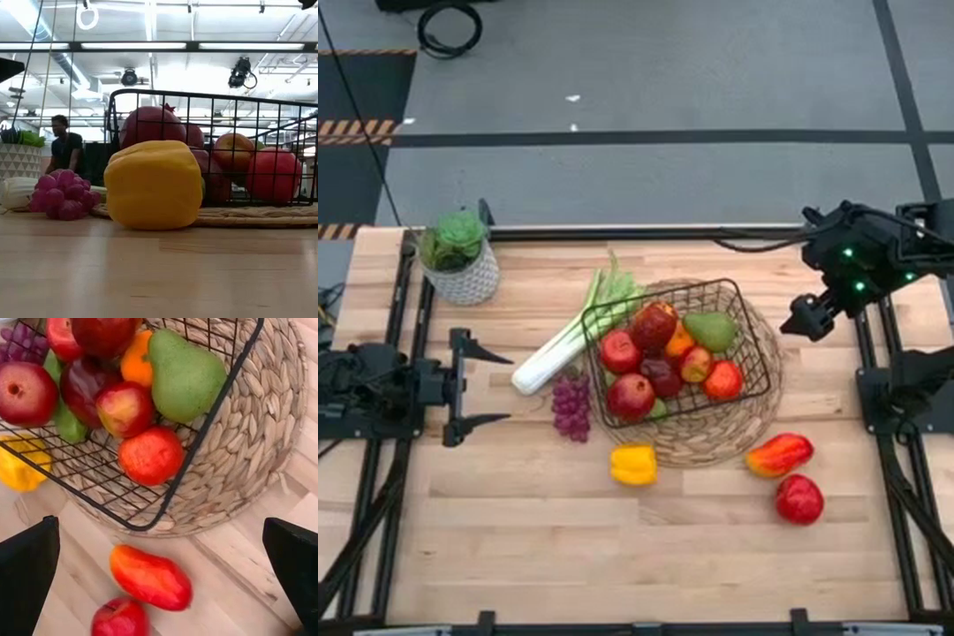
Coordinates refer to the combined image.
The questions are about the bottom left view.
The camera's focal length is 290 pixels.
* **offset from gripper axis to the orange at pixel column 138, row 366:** Left: 1.2 cm, then up: 6.1 cm.
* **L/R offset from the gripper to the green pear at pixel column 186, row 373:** Right: 3.3 cm.
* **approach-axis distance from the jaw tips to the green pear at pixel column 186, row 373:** 19.4 cm.
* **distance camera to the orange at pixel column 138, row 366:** 33.4 cm.
